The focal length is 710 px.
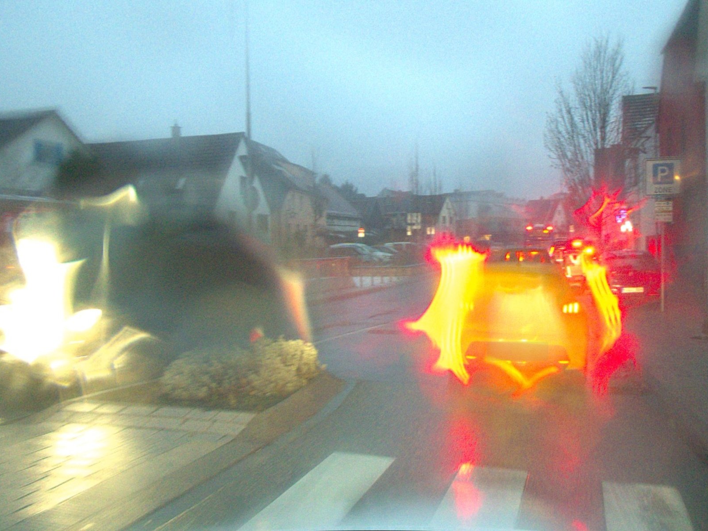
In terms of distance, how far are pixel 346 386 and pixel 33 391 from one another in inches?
148

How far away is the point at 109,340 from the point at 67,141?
30294 mm

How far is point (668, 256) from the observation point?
104ft

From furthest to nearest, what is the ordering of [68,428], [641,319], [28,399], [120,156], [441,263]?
[120,156] > [441,263] > [641,319] > [28,399] > [68,428]

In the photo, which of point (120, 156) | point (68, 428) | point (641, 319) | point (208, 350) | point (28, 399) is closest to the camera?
point (68, 428)

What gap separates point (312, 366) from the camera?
796cm

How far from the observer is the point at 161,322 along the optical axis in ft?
31.1

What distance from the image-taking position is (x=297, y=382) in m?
7.82

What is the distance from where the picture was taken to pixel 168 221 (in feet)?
160

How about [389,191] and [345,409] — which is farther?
[389,191]

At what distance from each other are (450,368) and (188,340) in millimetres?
3055

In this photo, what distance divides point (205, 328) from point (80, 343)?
5.31ft

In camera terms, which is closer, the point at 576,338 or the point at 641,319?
the point at 576,338

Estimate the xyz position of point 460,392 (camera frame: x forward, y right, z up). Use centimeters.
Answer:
(820, 123, -140)

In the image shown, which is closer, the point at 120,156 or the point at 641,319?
the point at 641,319

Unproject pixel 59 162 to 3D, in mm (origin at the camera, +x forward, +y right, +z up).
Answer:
(35343, -14446, 4816)

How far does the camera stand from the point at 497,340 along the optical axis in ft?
27.2

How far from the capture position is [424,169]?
41.9 metres

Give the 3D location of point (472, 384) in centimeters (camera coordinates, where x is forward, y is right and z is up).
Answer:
(835, 139, -133)

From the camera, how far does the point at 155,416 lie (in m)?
6.42

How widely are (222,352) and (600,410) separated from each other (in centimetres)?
401

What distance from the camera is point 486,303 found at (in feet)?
27.7

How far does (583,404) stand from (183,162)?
4643 cm
